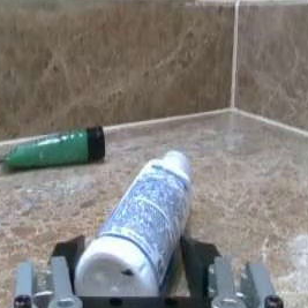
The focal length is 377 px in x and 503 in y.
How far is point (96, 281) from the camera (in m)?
0.179
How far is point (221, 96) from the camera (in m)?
0.557
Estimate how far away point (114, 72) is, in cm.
47.9
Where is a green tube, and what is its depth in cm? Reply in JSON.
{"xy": [52, 151], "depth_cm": 36.1}
